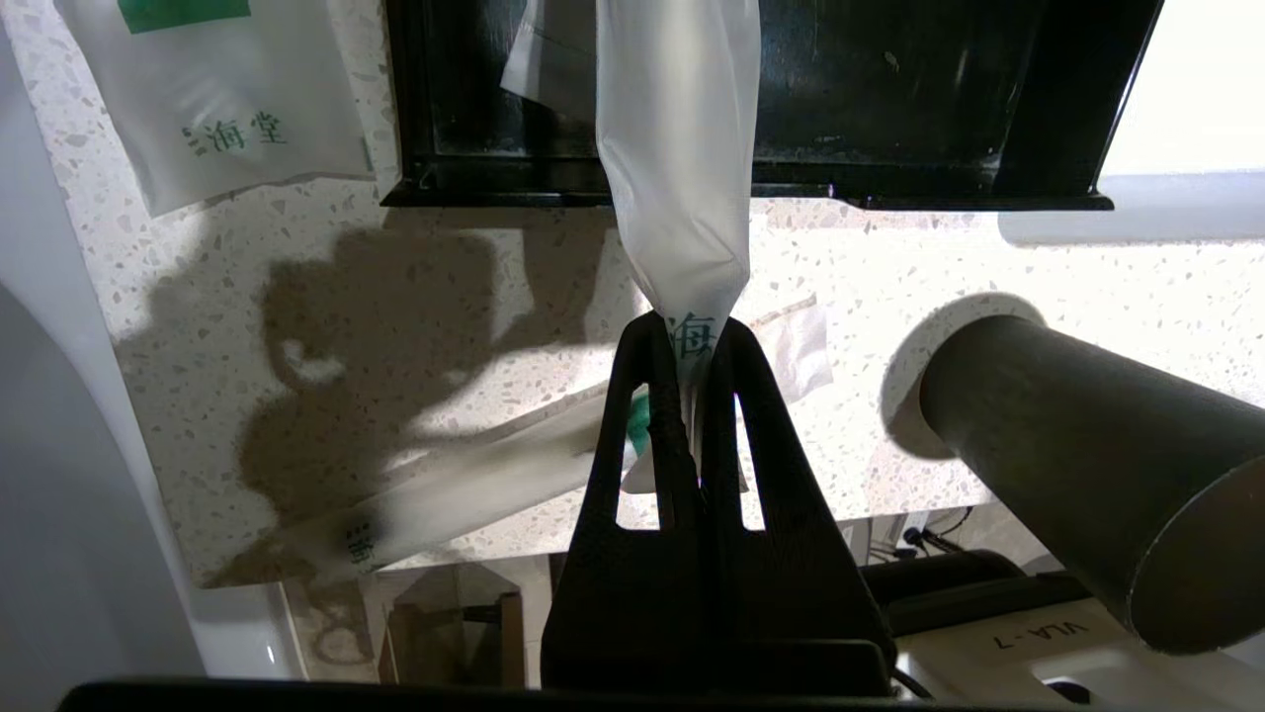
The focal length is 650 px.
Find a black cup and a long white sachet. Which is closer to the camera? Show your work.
Black cup: pixel (1087, 466), depth ≈ 19.1 cm
Long white sachet: pixel (678, 168), depth ≈ 11.6 cm
Depths: 11.6 < 19.1
Answer: long white sachet
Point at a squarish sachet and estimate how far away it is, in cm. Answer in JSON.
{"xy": [218, 100], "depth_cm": 16.9}
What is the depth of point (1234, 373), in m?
0.305
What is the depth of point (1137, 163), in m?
0.250
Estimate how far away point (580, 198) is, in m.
0.170
